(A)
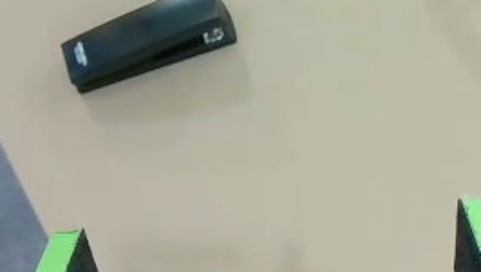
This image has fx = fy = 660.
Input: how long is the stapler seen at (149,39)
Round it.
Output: It measures roughly 11 cm.
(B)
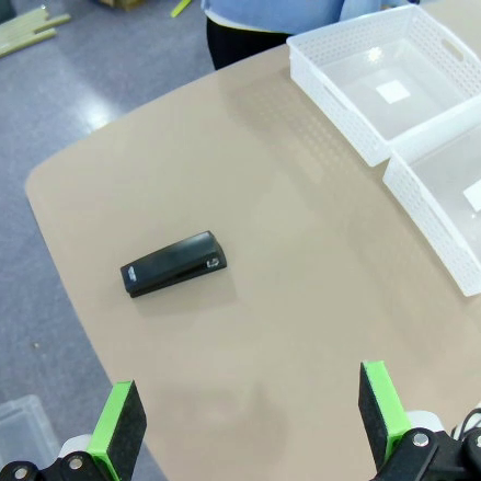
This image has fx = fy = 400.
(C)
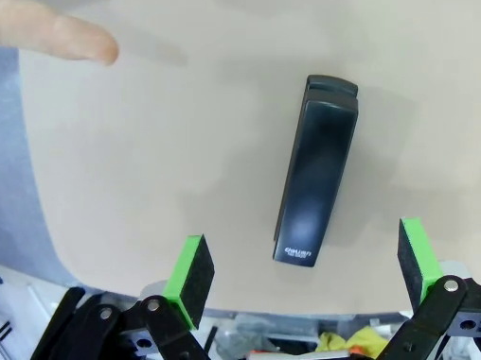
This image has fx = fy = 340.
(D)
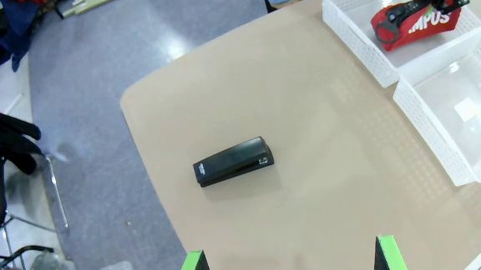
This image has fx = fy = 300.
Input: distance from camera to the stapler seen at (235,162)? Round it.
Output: Roughly 43 cm.
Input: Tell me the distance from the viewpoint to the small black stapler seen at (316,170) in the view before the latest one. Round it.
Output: It's about 18 cm away.
